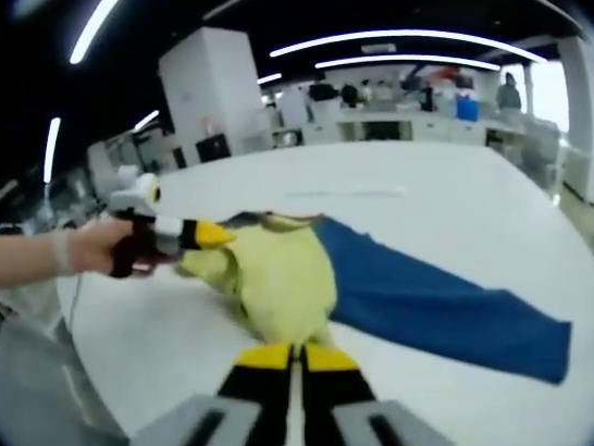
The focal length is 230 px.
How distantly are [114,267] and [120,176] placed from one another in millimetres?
119

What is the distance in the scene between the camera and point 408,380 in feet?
0.479

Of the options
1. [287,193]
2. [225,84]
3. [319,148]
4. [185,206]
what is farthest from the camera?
[225,84]

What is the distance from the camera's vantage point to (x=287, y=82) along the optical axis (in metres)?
5.071

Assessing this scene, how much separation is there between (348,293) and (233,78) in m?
3.209

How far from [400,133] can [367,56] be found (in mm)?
3548

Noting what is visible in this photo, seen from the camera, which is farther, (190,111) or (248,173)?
(190,111)

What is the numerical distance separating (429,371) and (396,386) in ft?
0.111

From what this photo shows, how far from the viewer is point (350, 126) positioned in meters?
2.628

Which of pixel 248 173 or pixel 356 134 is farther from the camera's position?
pixel 356 134

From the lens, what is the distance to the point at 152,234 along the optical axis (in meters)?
0.228

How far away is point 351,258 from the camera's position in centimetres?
30.6

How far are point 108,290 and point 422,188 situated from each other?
740 mm

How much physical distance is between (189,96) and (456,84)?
16.327 feet

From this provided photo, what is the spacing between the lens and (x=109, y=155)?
4.101m

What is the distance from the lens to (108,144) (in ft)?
13.121

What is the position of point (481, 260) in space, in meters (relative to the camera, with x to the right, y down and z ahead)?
(0.257, 0.047, 0.239)

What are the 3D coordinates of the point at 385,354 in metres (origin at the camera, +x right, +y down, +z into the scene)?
(0.084, 0.121, 0.177)

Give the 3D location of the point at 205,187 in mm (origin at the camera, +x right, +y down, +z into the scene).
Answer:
(-364, -144, 850)

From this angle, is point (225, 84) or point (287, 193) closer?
point (287, 193)

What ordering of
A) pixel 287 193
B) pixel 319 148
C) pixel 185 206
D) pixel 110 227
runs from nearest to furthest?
1. pixel 110 227
2. pixel 287 193
3. pixel 185 206
4. pixel 319 148

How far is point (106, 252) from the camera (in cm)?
20.8

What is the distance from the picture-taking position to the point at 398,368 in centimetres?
16.0
